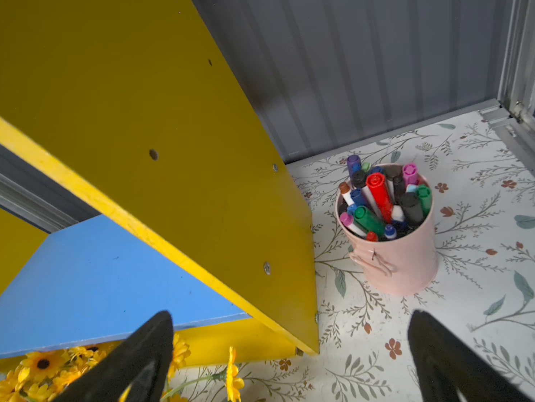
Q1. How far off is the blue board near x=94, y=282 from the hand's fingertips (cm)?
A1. 34.6

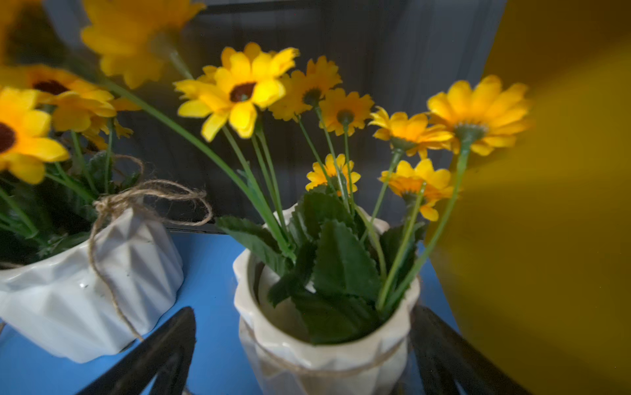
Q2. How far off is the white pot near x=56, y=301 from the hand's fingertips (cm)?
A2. 15.5

